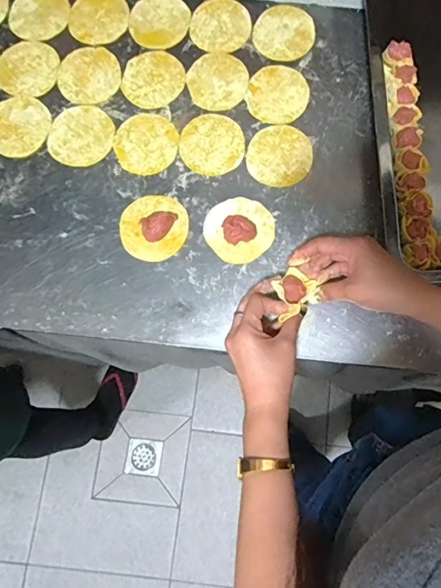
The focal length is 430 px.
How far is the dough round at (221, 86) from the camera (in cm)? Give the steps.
Opposite edges: (185, 81), (248, 80)
Real size ≈ 8.3 cm
Size in pixels = √((248 − 185)² + (81 − 80)²) = 63 px
Distance = focal length × real size / size in pixels = 430 × 8.3 / 63 = 56.7 cm
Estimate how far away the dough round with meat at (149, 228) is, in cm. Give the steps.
Opposite edges: (118, 228), (189, 228)
Real size ≈ 8.5 cm
Size in pixels = 189 − 118 = 71 px
Distance = focal length × real size / size in pixels = 430 × 8.5 / 71 = 51.5 cm
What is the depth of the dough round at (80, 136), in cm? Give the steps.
Opposite edges: (47, 136), (114, 136)
Real size ≈ 8.6 cm
Size in pixels = 114 − 47 = 67 px
Distance = focal length × real size / size in pixels = 430 × 8.6 / 67 = 55.2 cm
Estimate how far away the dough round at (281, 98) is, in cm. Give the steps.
Opposite edges: (244, 97), (310, 97)
Real size ≈ 8.6 cm
Size in pixels = 310 − 244 = 66 px
Distance = focal length × real size / size in pixels = 430 × 8.6 / 66 = 56.0 cm
